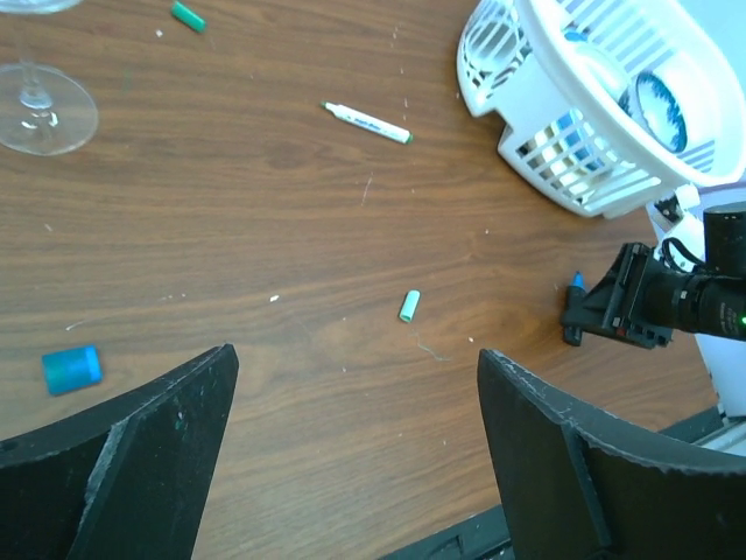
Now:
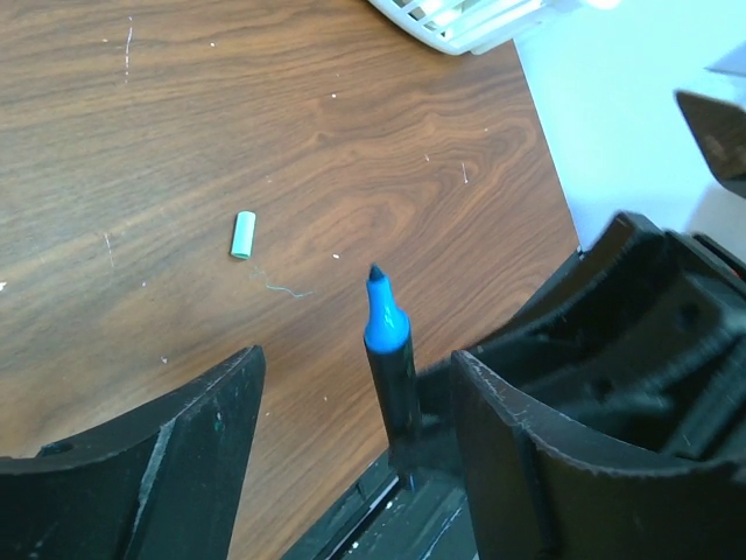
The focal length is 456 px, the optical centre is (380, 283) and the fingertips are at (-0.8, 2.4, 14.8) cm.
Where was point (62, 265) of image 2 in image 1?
[306, 294]
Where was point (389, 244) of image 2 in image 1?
[515, 343]
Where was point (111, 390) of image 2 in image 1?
[312, 375]
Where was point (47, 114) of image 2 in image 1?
[320, 215]
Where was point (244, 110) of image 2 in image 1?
[424, 230]
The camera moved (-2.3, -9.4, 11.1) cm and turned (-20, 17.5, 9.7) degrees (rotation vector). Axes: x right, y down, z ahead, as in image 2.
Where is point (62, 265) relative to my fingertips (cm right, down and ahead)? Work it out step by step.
Same point in image 1: (306, 294)
Lens distortion: small
With the camera's turn undone = (306, 294) rotated by (20, -17.5, -9.7) degrees = (130, 149)
Parallax in y = 149 - 265 = -116 px
Pixels from centre = 149 - 283 = -134 px
Depth = (focal length * move down - pixels from centre * move ahead) / parallax = (456 * (-9.4) - (-134) * 11.1) / (-116) = (-4286.4 - (-1487.4)) / (-116) = -2799 / (-116) = 24.1 cm
Right of the camera ≈ -17.1 cm
Down from the camera ≈ -1.0 cm
From the fingertips = (right, down, depth) - fingertips = (-17.1, -1.0, 24.1) - (-0.8, 2.4, 14.8) = (-16.3, -3.4, 9.3) cm
Between the fingers? no
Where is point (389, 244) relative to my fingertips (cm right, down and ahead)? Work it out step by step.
Same point in image 1: (515, 343)
Lens distortion: small
With the camera's turn undone = (515, 343) rotated by (20, -17.5, -9.7) degrees = (367, 171)
Parallax in y = 171 - 244 = -73 px
Pixels from centre = 171 - 283 = -112 px
Depth = (focal length * move down - pixels from centre * move ahead) / parallax = (456 * (-9.4) - (-112) * 11.1) / (-73) = (-4286.4 - (-1243.2)) / (-73) = -3043.2 / (-73) = 41.7 cm
Right of the camera = (x - centre x) * depth / focal length = (389 - 380) * 41.7 / 456 = 0.8 cm
Down from the camera = (y - centre y) * depth / focal length = (244 - 283) * 41.7 / 456 = -3.6 cm
From the fingertips = (right, down, depth) - fingertips = (0.8, -3.6, 41.7) - (-0.8, 2.4, 14.8) = (1.6, -6.0, 26.9) cm
Between the fingers? no
